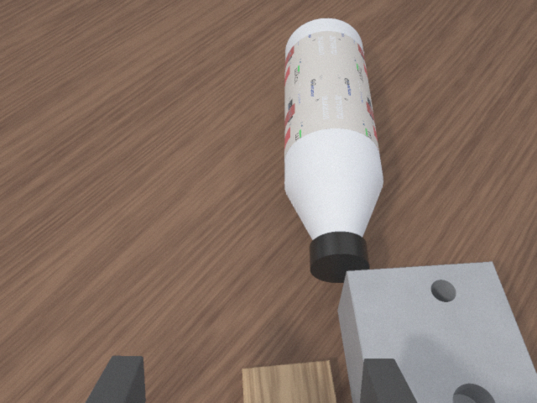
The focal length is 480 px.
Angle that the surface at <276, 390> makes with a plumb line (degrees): 90
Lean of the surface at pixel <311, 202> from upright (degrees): 38
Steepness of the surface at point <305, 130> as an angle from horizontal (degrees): 36
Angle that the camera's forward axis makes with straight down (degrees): 37
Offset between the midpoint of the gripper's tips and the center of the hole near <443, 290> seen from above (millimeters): 99
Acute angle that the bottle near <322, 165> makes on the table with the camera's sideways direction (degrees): 89
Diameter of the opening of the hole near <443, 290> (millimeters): 11
